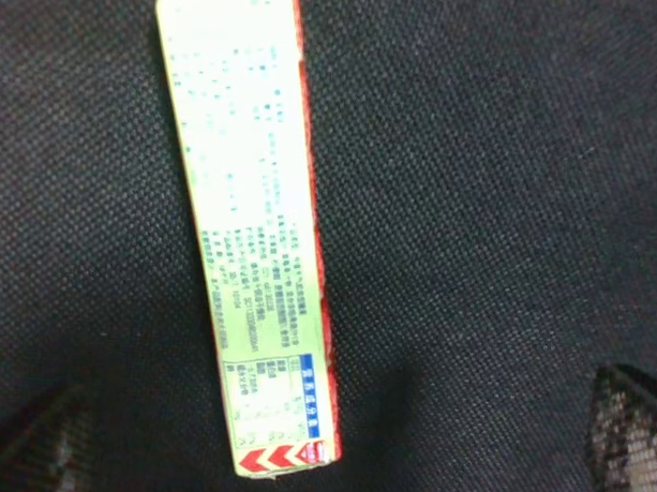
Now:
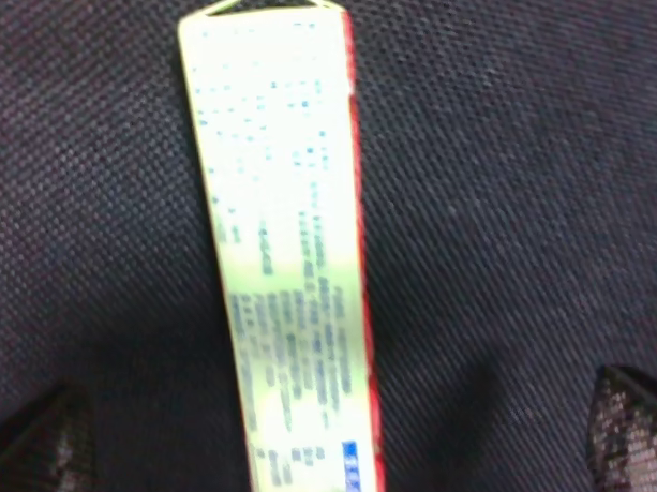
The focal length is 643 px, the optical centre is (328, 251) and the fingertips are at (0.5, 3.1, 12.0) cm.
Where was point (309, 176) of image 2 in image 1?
[267, 128]
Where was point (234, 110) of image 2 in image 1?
[203, 73]
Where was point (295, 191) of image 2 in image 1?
[255, 142]
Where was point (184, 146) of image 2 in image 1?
[159, 106]
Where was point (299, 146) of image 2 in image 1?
[258, 102]
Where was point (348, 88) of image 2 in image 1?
[298, 55]
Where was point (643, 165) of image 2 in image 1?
[550, 123]
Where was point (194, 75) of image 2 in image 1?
[169, 44]
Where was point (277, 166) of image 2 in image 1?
[240, 120]
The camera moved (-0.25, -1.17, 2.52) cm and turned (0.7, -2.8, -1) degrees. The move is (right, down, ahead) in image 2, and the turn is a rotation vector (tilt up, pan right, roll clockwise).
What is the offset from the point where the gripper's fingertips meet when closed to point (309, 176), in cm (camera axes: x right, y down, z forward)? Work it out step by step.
Same point in image 1: (267, 128)
Lens distortion: small
Corrected for the turn = (267, 128) rotated by (-0.7, 2.8, 1) degrees = (301, 136)
Shift in y = 136 - 176 = -40 px
Pixels from centre = 136 - 251 = -115 px
Depth = (focal length · move down - pixels from centre · move ahead) / shift = (643 · (-1.17) - (-115) · 2.52) / (-40) = (-752.31 - (-289.8)) / (-40) = -462.51 / (-40) = 11.6 cm
Right of the camera = (x - centre x) · depth / focal length = (309 - 328) · 11.6 / 643 = -0.3 cm
Down from the camera = (y - centre y) · depth / focal length = (176 - 251) · 11.6 / 643 = -1.4 cm
Offset = (right, down, depth) - fingertips = (-0.3, -1.4, 11.6) - (0.5, 3.1, 12.0) = (-0.8, -4.5, -0.4) cm
Between the fingers? no
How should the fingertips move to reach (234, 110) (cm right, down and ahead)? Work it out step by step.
Same point in image 1: (203, 73)
Lens distortion: small
Corrected for the turn = (203, 73) rotated by (-0.7, 2.8, 1) degrees = (239, 81)
Shift in y = 81 - 110 = -29 px
Pixels from centre = 81 - 251 = -170 px
Depth = (focal length · move down - pixels from centre · move ahead) / shift = (643 · (-1.17) - (-170) · 2.52) / (-29) = (-752.31 - (-428.4)) / (-29) = -323.91 / (-29) = 11.2 cm
Right of the camera = (x - centre x) · depth / focal length = (234 - 328) · 11.2 / 643 = -1.6 cm
Down from the camera = (y - centre y) · depth / focal length = (110 - 251) · 11.2 / 643 = -2.5 cm
Offset = (right, down, depth) - fingertips = (-1.6, -2.5, 11.2) - (0.5, 3.1, 12.0) = (-2.1, -5.6, -0.8) cm
Between the fingers? no
